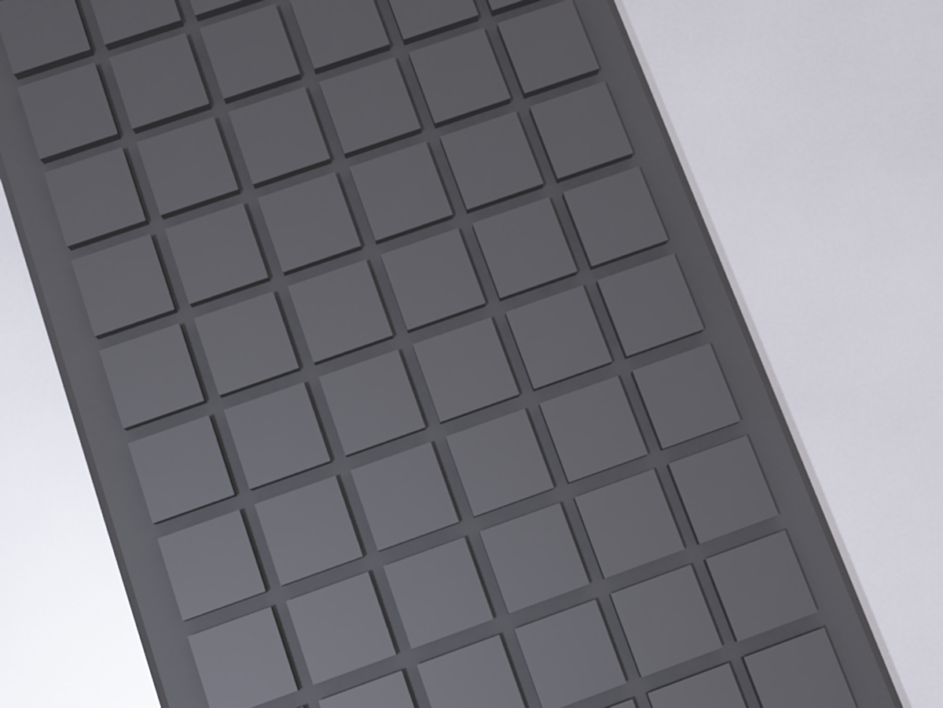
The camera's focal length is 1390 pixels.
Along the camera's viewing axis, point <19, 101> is 11.0 inches out.
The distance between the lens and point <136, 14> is 11.1 inches.
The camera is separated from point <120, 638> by 10.7 inches.
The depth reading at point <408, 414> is 10.4 inches.
